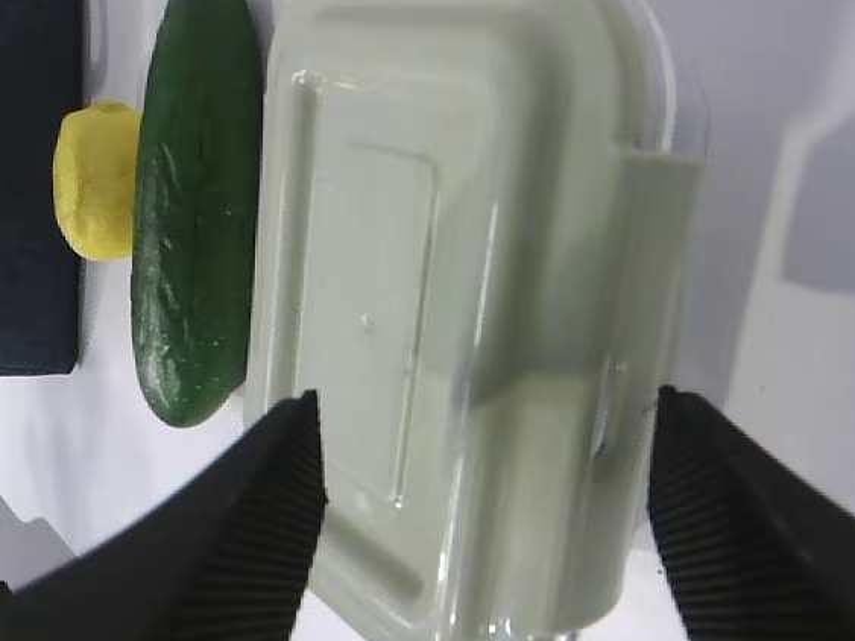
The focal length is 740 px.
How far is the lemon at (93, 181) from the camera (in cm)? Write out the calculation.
Real span: about 6.7 cm
Opposite edges: (89, 258), (99, 102)
Span in pixels = sqrt((99 - 89)^2 + (258 - 102)^2) = 156 px
Depth = focal length * real span / span in pixels = 740 * 6.7 / 156 = 31.8 cm
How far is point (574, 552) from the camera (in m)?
0.129
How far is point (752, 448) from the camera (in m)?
0.096
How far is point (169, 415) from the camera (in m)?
0.287
